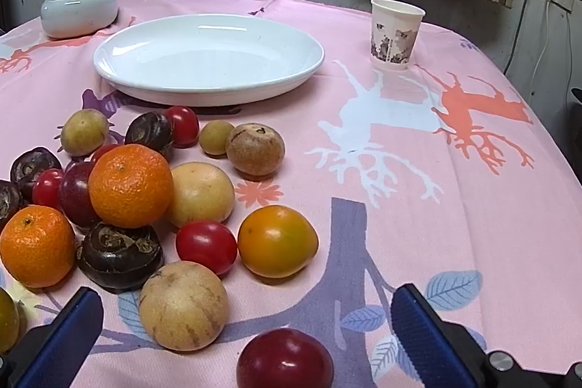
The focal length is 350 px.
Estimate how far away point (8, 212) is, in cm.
18.7
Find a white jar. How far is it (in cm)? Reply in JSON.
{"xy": [78, 7], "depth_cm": 44.5}
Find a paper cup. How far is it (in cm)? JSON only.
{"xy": [395, 22], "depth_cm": 36.0}
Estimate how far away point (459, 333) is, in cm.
7.4
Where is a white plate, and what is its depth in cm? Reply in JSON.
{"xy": [191, 59], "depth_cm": 39.0}
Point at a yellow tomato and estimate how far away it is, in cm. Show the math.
Pixel: (276, 240)
Edges: (245, 264), (306, 218)
Apparent span = sqrt((306 - 245)^2 + (264 - 218)^2) = 76 px
Actual span ≈ 3.8 cm
Distance from the camera = focal length * actual span / apparent span = 350 * 3.8 / 76 = 17.5 cm
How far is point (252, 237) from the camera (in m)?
0.172
